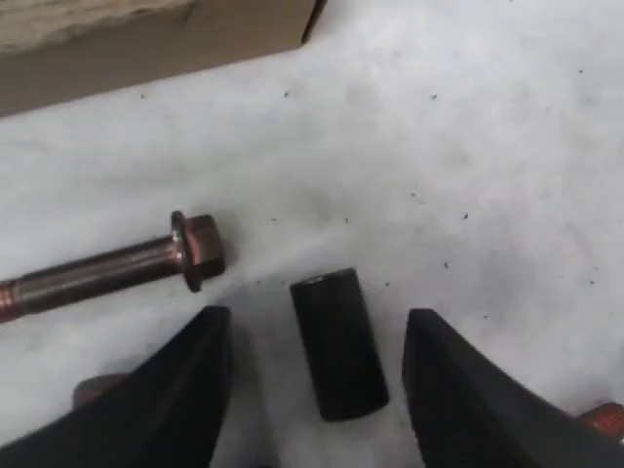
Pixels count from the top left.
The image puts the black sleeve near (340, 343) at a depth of 12.5 cm.
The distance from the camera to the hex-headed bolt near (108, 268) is 11.8 cm.
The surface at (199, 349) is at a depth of 9.2 cm.
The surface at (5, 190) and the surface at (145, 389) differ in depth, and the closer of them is the surface at (145, 389).
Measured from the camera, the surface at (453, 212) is 14.9 cm away.
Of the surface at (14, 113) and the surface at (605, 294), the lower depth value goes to the surface at (14, 113).
